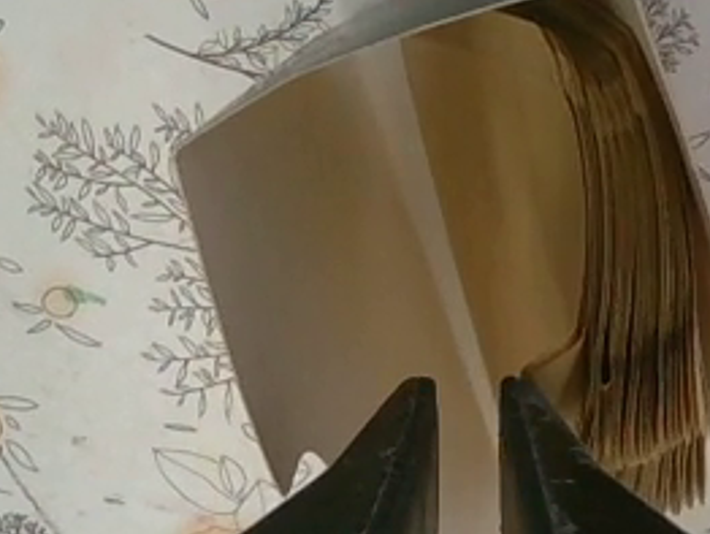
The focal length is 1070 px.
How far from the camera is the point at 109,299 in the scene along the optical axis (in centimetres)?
26.5

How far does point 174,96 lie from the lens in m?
0.25

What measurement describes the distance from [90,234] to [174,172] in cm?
2.7

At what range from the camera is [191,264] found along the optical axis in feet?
0.85

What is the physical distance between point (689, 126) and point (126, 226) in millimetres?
134

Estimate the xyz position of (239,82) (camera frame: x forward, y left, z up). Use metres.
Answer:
(0.245, 0.026, 0.042)

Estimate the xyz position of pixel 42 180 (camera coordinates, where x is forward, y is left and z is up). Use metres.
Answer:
(0.258, 0.073, 0.020)

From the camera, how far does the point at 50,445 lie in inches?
11.01

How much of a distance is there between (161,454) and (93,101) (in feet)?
0.29

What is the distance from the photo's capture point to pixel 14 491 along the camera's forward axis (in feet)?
0.93

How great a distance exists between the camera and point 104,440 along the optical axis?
0.909ft

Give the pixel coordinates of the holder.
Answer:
(369, 193)

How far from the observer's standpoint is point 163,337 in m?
0.27

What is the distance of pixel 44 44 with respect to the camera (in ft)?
0.82

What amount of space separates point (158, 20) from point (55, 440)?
0.361ft
